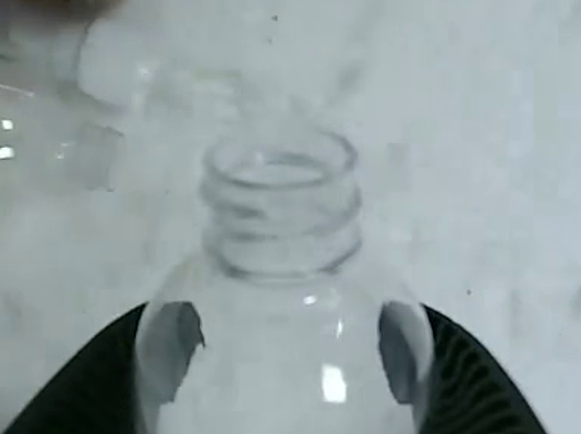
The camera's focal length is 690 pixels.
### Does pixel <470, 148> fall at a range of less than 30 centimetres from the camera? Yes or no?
yes

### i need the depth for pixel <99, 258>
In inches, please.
around 9.1 inches

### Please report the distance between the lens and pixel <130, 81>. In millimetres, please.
around 219 millimetres

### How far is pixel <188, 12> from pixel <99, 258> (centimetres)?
around 8.5 centimetres

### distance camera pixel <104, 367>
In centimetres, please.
around 11.3 centimetres

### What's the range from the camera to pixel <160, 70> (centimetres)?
around 21.8 centimetres

